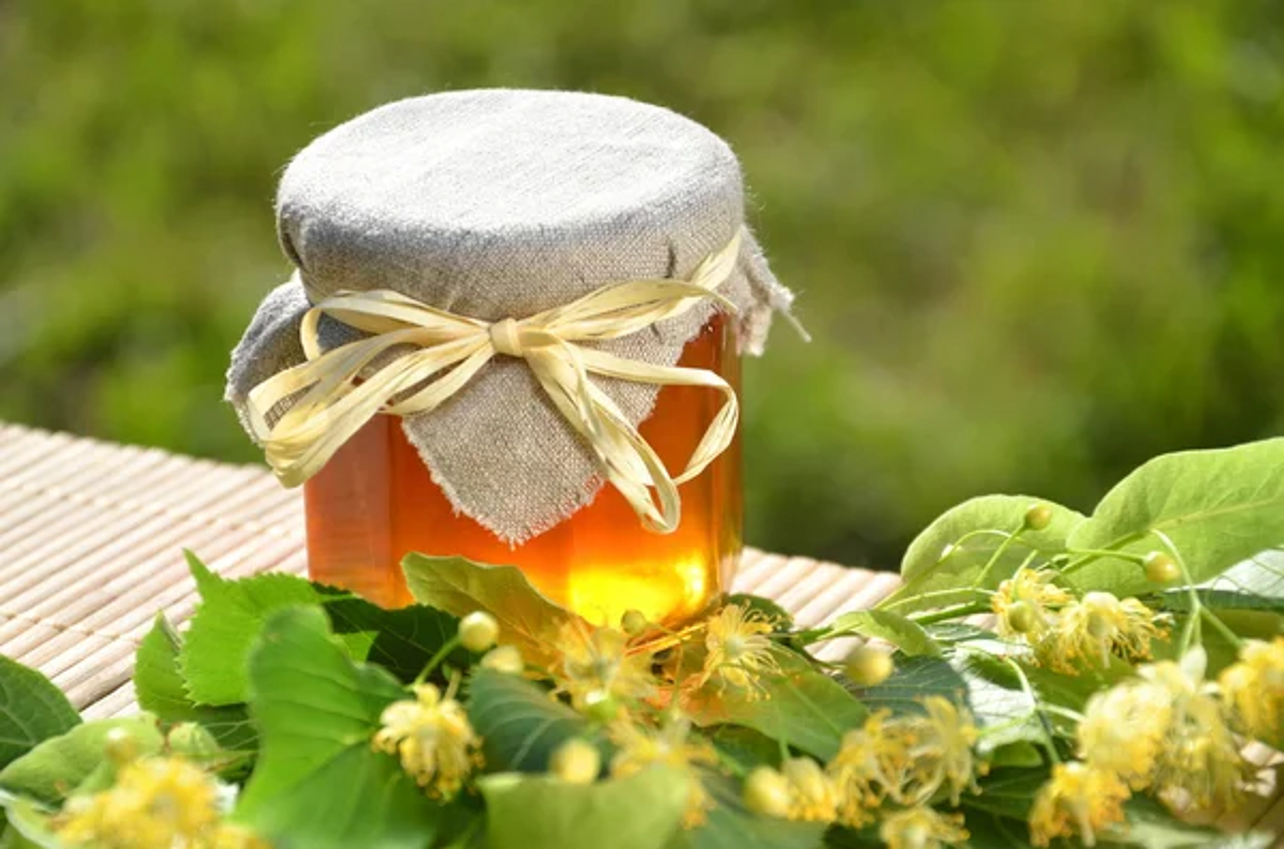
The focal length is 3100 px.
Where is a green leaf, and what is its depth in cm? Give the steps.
Position in the image: (974, 550)
Endpoints: (880, 604), (1066, 507)
Size in pixels = √((1066 − 880)² + (604 − 507)²) = 210 px
True size ≈ 3.5 cm
Depth = focal length × true size / size in pixels = 3100 × 3.5 / 210 = 51.7 cm
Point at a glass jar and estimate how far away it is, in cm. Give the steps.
Position in the image: (566, 554)
Endpoints: (309, 533), (741, 499)
Size in pixels = √((741 − 309)² + (533 − 499)²) = 433 px
True size ≈ 7.0 cm
Depth = focal length × true size / size in pixels = 3100 × 7.0 / 433 = 50.1 cm
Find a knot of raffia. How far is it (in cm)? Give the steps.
Position in the image: (467, 345)
Endpoints: (249, 396), (715, 375)
Size in pixels = √((715 − 249)² + (396 − 375)²) = 466 px
True size ≈ 7.2 cm
Depth = focal length × true size / size in pixels = 3100 × 7.2 / 466 = 47.9 cm
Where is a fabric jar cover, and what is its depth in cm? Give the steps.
Position in the image: (506, 257)
Endpoints: (257, 313), (741, 219)
Size in pixels = √((741 − 257)² + (313 − 219)²) = 493 px
True size ≈ 7.7 cm
Depth = focal length × true size / size in pixels = 3100 × 7.7 / 493 = 48.4 cm
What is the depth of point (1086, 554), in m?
0.494
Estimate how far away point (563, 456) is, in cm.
48.5
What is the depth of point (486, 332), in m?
0.477
